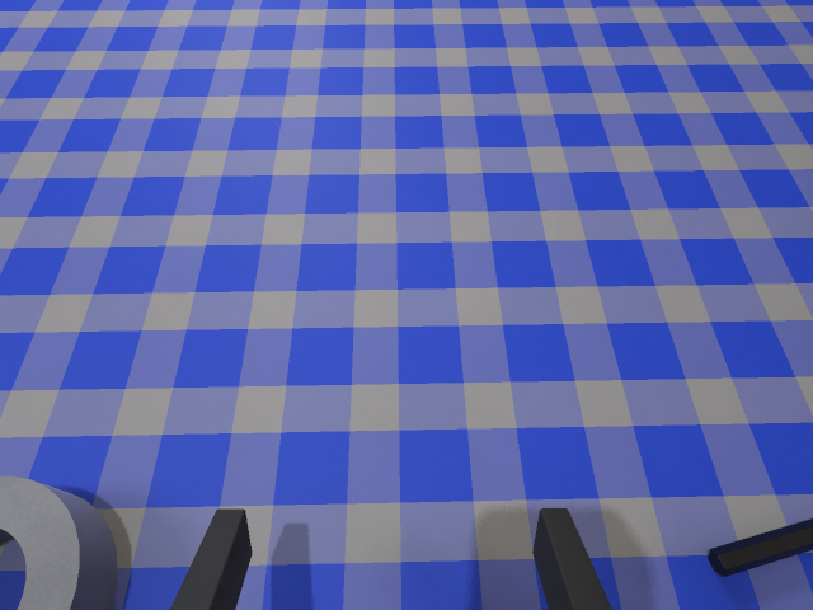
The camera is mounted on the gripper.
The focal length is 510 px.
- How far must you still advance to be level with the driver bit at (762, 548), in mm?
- 11 mm
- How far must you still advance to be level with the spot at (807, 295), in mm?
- 84 mm
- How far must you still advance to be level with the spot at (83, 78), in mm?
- 192 mm
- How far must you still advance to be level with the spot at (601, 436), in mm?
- 42 mm
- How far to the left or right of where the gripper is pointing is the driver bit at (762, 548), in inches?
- 3.9 in right
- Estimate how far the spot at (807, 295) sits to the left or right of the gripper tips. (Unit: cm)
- 15.2 cm right
